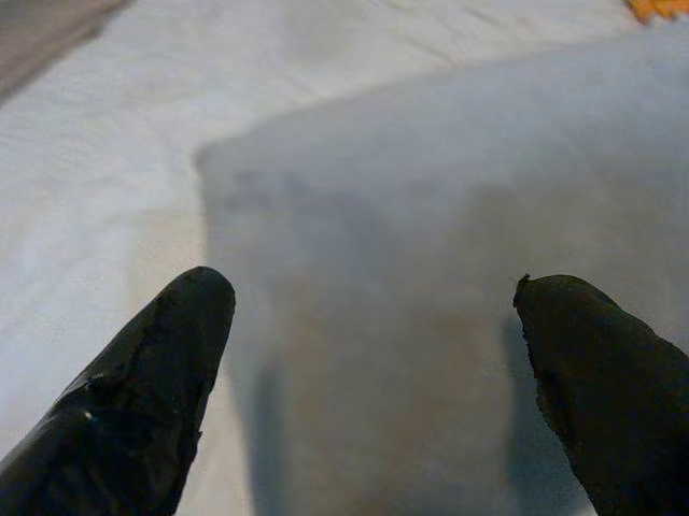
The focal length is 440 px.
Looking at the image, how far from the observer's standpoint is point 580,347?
78 mm

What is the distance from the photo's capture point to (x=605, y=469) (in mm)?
68

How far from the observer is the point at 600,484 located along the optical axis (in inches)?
2.74

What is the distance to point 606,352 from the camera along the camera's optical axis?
72 mm

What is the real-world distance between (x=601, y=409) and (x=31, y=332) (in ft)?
1.038

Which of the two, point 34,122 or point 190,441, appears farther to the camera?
point 34,122

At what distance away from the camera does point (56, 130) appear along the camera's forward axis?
421 mm

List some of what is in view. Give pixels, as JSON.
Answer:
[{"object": "pillow", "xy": [430, 246]}]

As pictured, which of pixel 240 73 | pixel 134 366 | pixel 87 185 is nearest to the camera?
pixel 134 366

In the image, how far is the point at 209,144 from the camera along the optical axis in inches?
15.51

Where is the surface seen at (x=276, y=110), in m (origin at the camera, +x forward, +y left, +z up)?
(0.429, 0.068, 0.142)

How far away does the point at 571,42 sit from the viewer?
50.8cm

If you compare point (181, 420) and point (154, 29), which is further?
point (154, 29)

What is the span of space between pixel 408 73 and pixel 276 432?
0.394 m

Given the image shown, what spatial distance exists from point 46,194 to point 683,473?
42.7 cm

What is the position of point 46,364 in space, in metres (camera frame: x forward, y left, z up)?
(0.260, 0.180, -0.068)

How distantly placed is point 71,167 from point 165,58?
0.199 m

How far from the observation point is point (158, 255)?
1.020 ft
